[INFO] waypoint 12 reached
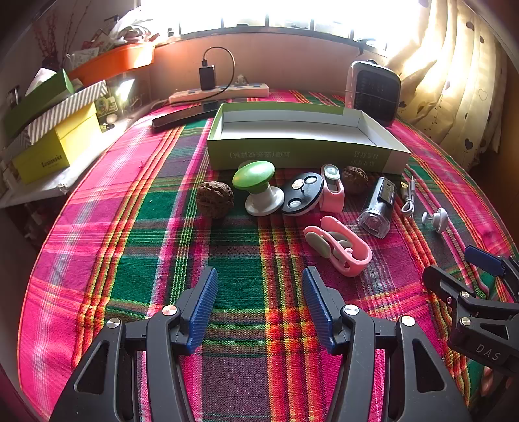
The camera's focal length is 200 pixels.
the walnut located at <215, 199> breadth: 2.9 cm
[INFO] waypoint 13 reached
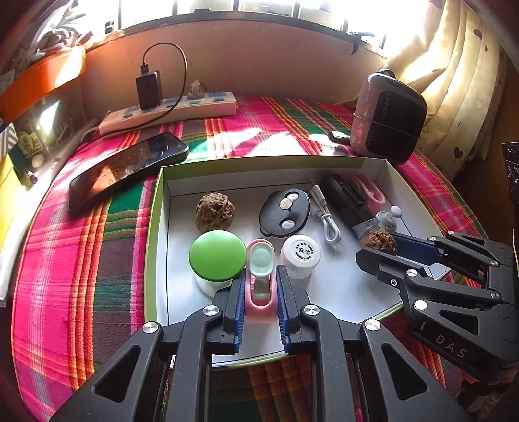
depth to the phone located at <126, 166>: 18.5 cm
